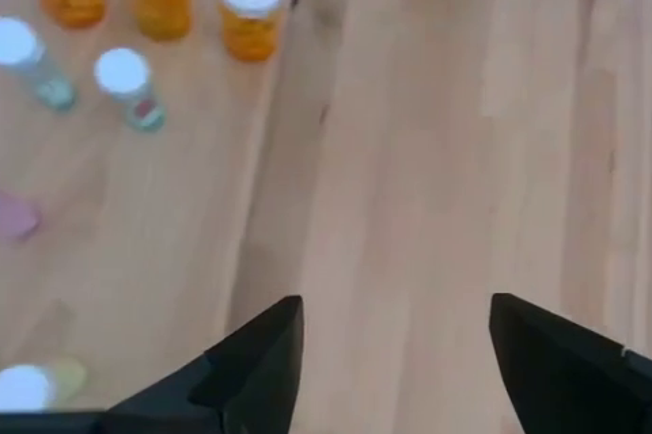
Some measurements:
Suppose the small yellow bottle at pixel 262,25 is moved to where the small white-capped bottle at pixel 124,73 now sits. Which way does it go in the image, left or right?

left

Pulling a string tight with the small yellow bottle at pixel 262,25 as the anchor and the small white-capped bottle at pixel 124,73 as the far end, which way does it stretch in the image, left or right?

left

